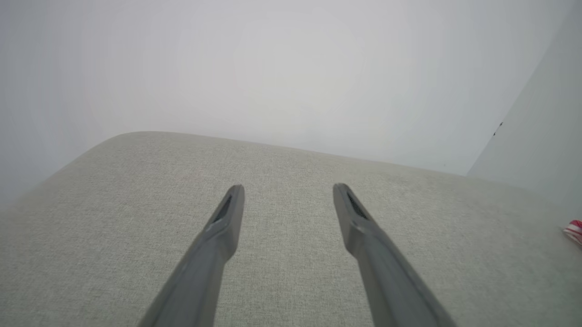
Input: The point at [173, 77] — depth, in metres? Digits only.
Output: 0.565
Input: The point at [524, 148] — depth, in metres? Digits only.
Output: 0.751
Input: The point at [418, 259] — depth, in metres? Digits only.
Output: 0.272
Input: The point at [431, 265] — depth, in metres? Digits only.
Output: 0.267
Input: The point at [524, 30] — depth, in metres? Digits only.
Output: 0.563
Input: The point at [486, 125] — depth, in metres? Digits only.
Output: 0.695
